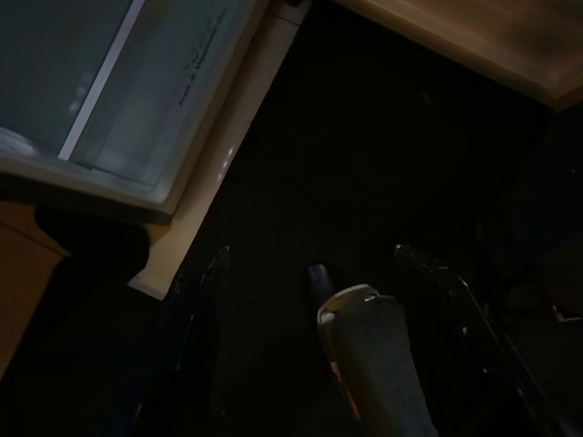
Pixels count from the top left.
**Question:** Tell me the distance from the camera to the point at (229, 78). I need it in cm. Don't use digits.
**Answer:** Sixty-nine centimetres.

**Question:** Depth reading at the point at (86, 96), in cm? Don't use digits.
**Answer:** Forty centimetres.

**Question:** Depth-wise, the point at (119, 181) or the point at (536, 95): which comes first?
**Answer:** The point at (119, 181).

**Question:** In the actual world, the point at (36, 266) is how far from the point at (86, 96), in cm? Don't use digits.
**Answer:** Forty-six centimetres.

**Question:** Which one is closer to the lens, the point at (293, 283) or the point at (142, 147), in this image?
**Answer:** The point at (142, 147).

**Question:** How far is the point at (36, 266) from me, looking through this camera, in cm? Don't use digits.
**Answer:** Seventy-one centimetres.

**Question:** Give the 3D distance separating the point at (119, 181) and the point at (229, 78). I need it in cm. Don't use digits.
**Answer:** Twenty-nine centimetres.

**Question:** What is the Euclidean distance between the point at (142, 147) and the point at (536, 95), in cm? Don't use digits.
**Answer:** Sixty-eight centimetres.

